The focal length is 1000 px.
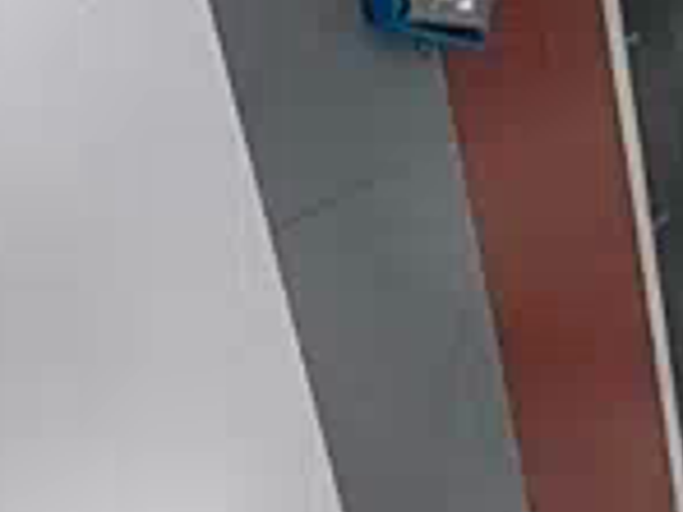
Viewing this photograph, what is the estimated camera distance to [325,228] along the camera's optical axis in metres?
1.751

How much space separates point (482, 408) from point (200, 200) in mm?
1879

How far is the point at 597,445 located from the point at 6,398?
2.497 m

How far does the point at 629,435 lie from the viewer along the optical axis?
2.792 meters

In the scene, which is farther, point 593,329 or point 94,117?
point 593,329

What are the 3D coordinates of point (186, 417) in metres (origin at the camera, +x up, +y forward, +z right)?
(-0.056, 0.340, -0.054)

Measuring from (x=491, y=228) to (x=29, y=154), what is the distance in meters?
1.981

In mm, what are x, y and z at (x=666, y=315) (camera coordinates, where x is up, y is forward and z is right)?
(-178, 3036, 907)

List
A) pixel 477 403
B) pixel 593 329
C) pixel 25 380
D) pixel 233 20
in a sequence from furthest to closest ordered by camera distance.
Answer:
pixel 593 329
pixel 477 403
pixel 233 20
pixel 25 380

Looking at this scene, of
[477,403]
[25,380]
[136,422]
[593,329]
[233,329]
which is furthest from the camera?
[593,329]

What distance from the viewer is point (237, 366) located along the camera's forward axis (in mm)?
361

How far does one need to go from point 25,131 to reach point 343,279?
4.923 feet

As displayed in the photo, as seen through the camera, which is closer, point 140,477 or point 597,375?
point 140,477

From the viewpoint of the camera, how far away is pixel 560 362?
246.9 cm

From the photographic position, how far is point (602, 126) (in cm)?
270.6

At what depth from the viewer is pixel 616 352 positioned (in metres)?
2.734

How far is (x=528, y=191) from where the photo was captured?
2.368 m

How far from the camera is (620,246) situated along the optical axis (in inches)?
109.87

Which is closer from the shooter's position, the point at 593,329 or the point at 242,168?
the point at 242,168

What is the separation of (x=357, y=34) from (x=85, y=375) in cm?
161.6

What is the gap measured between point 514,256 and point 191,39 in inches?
78.82

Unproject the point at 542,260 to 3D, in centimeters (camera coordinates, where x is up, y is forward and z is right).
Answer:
(-1.5, 241.3, 44.7)

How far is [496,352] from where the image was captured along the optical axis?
222.4 centimetres
